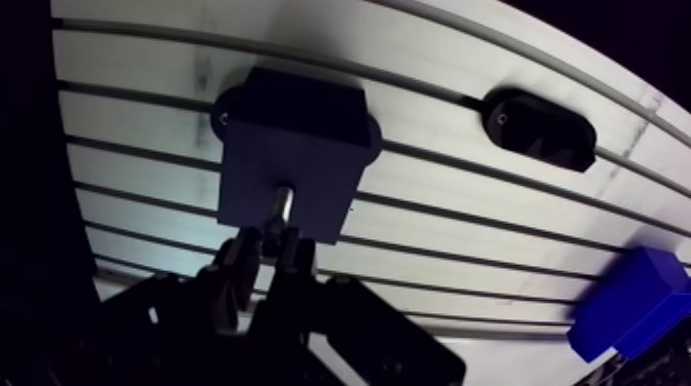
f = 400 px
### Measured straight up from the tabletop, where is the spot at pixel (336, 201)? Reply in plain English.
Its height is 7.1 centimeters.

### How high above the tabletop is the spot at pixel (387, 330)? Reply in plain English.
It's 18.0 centimeters up.

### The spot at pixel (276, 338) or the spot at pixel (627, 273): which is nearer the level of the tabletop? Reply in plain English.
It's the spot at pixel (627, 273).

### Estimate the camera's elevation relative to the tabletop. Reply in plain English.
The camera is at 23.6 centimeters.

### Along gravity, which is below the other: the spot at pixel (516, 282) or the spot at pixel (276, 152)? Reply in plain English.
The spot at pixel (516, 282) is lower.

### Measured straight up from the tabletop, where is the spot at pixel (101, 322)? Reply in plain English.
It's 18.3 centimeters up.

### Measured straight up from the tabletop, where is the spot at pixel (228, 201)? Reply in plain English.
Its height is 7.1 centimeters.

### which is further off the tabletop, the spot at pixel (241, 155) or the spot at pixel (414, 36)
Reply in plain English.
The spot at pixel (241, 155) is higher.

